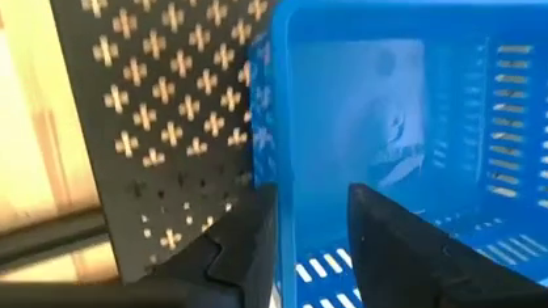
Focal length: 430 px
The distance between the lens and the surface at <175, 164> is 155 mm.
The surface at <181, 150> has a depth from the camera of 155 mm.
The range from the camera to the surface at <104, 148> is 143 mm.
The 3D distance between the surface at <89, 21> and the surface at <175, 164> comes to 56 mm.
